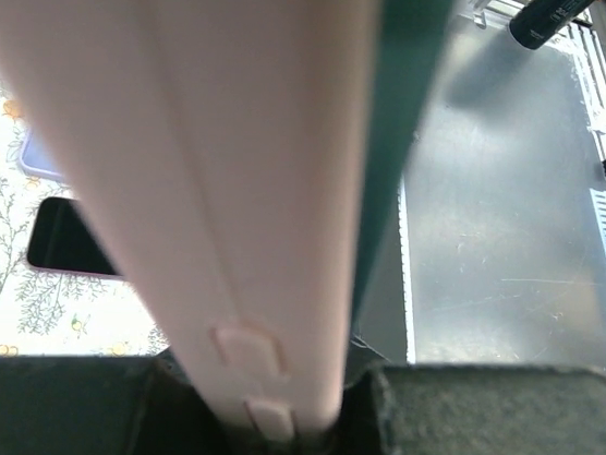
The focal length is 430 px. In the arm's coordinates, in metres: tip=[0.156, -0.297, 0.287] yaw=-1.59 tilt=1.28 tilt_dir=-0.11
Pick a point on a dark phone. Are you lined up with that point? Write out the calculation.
Dark phone: pixel (63, 244)
Going straight down, the gripper lands at: (190, 357)
Offset right in the image: about -0.124 m
Offset up in the image: about 0.093 m
Image right, in the arm's axes = (cos(yaw), sin(yaw)) = (cos(-1.59), sin(-1.59)) = (-0.019, -1.000)
Image up, in the arm's axes = (-sin(yaw), cos(yaw)) = (1.000, -0.019)
Move = offset right * image right + offset up * image up = -0.124 * (-0.019, -1.000) + 0.093 * (1.000, -0.019) = (0.095, 0.122) m
Goal = tip + move = (0.156, -0.297) + (0.095, 0.122) = (0.251, -0.175) m
Length of the move = sqrt(0.095^2 + 0.122^2) = 0.155 m
Lined up (within 0.02 m)? 0.155 >= 0.02, so no
